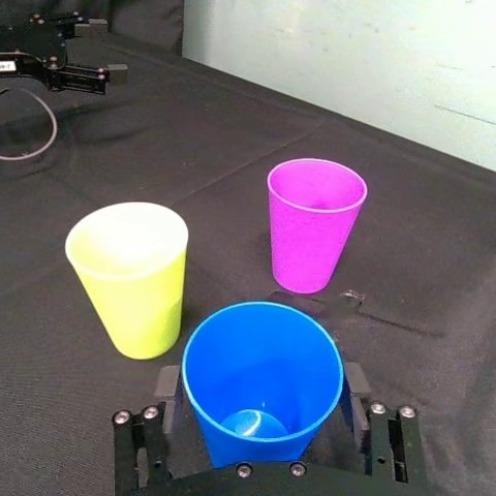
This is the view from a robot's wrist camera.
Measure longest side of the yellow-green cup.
0.089 m
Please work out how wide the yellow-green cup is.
0.057 m
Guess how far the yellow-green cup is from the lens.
0.246 m
